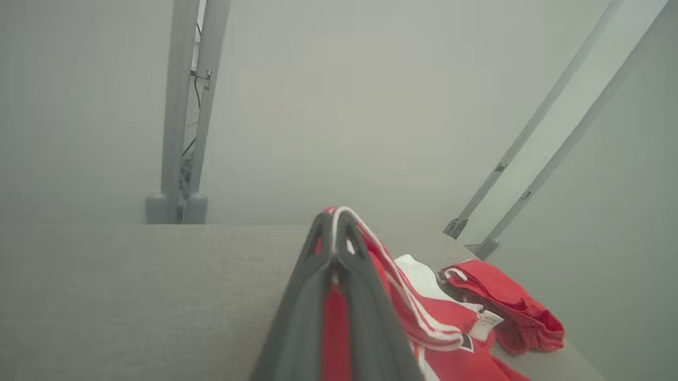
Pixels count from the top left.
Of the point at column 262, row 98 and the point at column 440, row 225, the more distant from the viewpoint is the point at column 440, row 225.
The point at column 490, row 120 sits 82.2 centimeters from the camera.
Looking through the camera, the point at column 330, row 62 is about 53.6 centimeters away.
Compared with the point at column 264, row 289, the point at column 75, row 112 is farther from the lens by 13.0 centimeters.
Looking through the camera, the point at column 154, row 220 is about 56.5 centimeters away.
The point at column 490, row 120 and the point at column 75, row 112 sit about 100.2 centimeters from each other.
